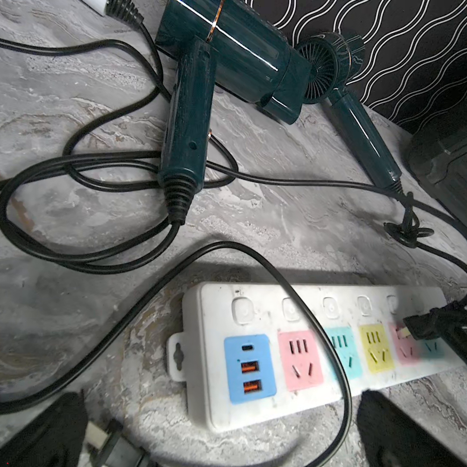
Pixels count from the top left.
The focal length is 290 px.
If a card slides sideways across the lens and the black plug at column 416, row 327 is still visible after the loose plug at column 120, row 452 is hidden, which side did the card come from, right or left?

left

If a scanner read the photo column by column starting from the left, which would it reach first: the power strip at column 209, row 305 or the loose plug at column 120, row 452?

the loose plug

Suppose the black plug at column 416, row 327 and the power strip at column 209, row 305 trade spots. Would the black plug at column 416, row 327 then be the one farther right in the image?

no

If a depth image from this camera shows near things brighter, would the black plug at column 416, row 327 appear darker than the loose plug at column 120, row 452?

yes

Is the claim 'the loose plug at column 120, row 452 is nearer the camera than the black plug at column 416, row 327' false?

no

